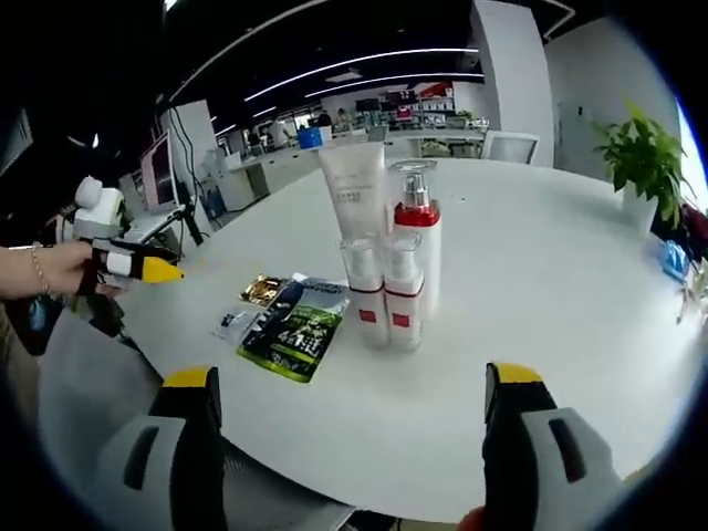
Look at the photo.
Point (517, 312) is at a depth of 22.0 cm.
Point (379, 149) is at a depth of 17.3 cm.
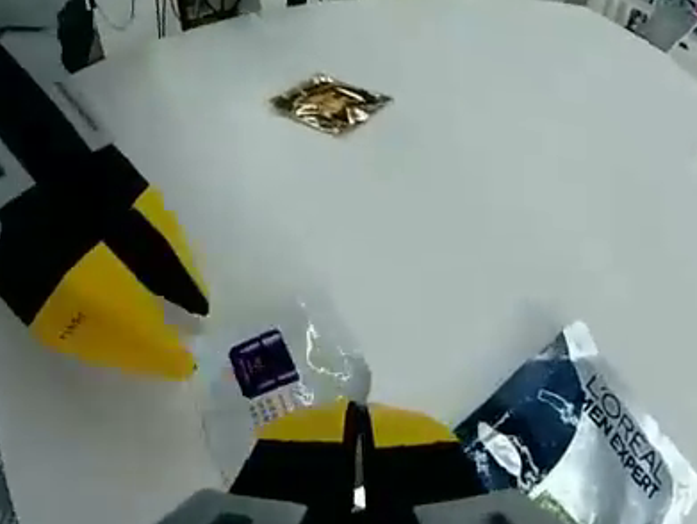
Point (147, 113) is at a depth of 23.4 cm.
Point (154, 65) is at a depth of 28.7 cm.
